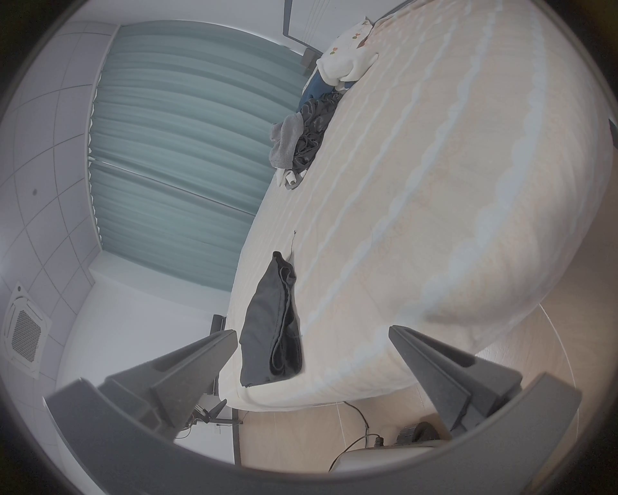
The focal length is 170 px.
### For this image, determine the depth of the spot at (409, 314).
~108 mm

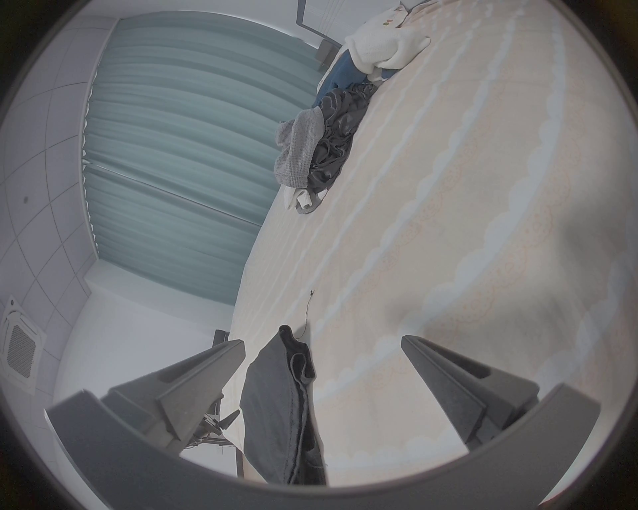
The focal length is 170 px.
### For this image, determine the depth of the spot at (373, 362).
~125 mm

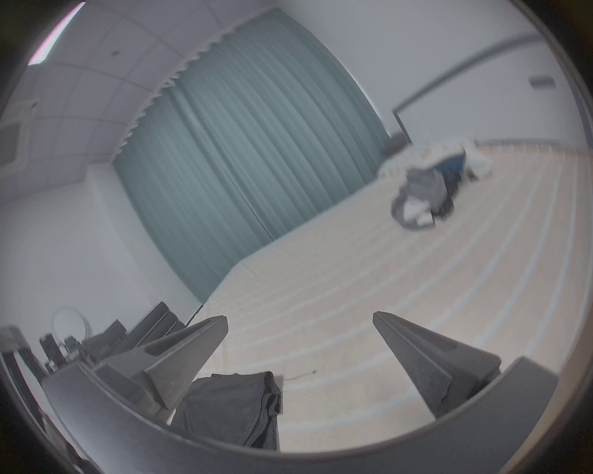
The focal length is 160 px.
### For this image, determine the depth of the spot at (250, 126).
~1428 mm

